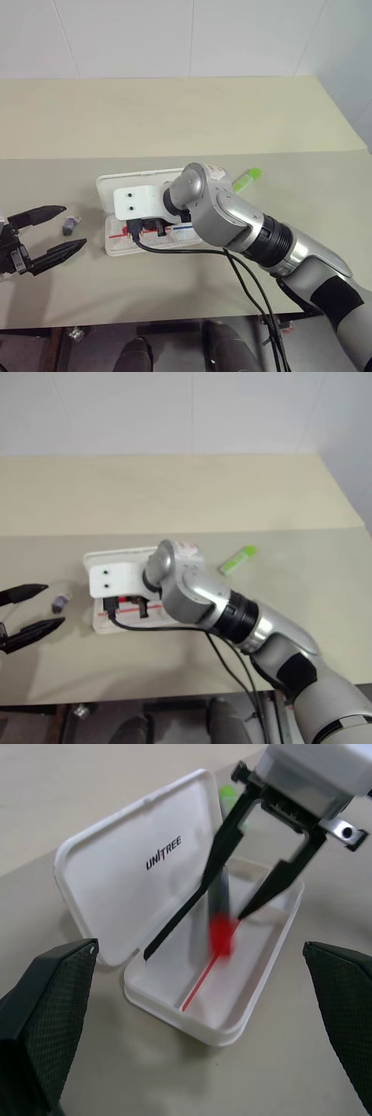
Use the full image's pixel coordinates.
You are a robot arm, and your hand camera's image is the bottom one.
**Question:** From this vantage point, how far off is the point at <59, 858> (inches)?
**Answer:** 4.9 in

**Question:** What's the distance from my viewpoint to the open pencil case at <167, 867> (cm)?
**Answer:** 19.9 cm

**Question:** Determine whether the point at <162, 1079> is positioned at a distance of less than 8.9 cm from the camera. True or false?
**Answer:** false

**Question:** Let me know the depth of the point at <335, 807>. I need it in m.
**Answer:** 0.146 m

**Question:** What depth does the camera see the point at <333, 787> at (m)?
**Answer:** 0.124 m

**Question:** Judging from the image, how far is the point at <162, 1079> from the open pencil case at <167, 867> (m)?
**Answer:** 0.127 m

